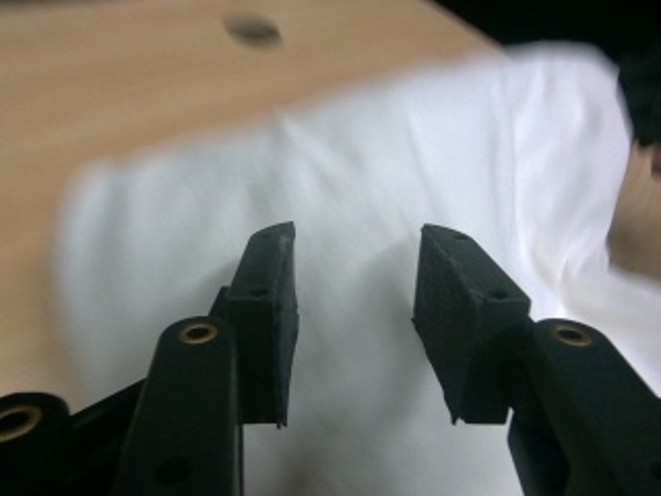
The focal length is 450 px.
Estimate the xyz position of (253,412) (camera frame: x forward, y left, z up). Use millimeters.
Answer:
(80, 14, -29)

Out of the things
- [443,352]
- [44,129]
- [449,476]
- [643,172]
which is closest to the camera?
[443,352]

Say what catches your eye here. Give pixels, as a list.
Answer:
- white cloth (341,156)

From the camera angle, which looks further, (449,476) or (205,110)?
(205,110)

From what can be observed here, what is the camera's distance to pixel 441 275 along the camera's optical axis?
92 mm

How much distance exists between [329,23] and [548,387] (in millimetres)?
436

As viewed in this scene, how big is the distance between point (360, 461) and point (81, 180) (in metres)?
0.20

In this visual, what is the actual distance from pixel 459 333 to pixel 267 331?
0.113ft

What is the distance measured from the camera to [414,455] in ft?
0.61

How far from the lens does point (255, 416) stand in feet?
0.26

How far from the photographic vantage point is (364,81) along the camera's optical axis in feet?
1.23

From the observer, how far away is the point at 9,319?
18.7 centimetres

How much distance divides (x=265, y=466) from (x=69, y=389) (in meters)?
0.08

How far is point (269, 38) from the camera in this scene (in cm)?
38.8

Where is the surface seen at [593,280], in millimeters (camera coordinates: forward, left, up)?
(274, -158, -19)

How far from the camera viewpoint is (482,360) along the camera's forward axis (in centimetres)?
7.6

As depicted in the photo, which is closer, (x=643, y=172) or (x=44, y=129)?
(x=44, y=129)

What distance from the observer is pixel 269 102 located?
329 millimetres
